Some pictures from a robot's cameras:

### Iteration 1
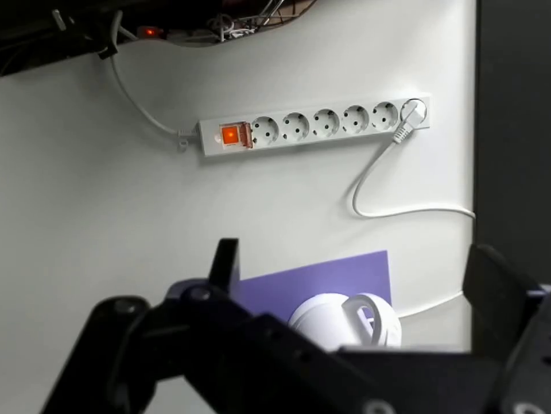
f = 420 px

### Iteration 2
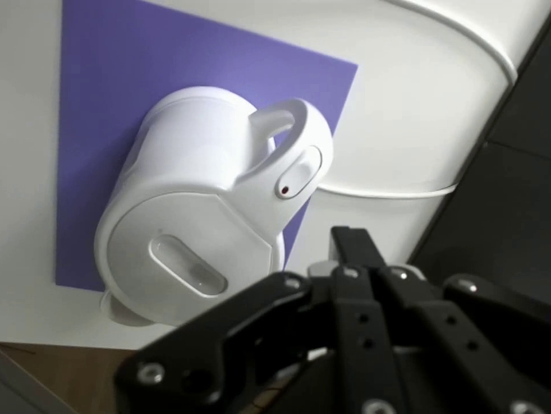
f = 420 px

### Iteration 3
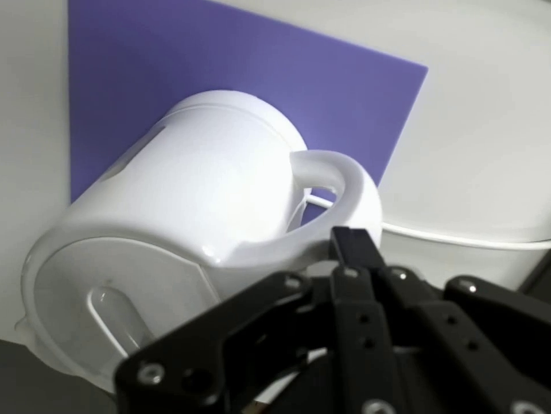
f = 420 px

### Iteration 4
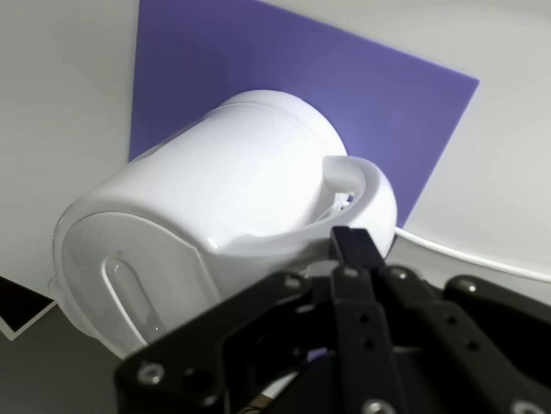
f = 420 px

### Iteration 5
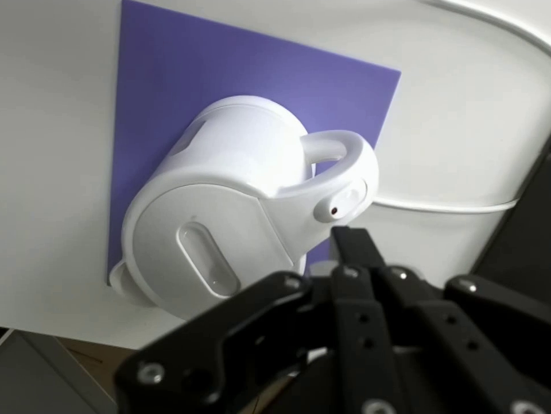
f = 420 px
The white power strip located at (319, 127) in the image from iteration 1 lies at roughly 58.8 cm from the camera.
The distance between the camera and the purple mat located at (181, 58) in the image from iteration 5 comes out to 39.3 cm.
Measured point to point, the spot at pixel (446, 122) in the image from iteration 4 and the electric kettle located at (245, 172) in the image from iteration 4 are 15.5 cm apart.
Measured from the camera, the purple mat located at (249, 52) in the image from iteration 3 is 30.1 cm away.
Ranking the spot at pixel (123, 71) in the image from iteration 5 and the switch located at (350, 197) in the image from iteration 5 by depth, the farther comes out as the spot at pixel (123, 71) in the image from iteration 5.
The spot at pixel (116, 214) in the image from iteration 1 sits 60.0 cm from the camera.
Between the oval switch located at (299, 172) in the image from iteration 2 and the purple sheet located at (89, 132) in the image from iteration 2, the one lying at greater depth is the purple sheet.
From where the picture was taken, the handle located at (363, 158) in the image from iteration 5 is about 27.6 cm away.
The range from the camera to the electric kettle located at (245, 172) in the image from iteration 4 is 22.3 cm.
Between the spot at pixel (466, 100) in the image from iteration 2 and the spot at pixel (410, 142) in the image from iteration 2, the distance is 6.5 cm.
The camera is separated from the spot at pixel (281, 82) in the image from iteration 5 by 39.4 cm.
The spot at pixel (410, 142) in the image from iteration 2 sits 43.6 cm from the camera.
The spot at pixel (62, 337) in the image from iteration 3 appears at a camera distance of 20.9 cm.
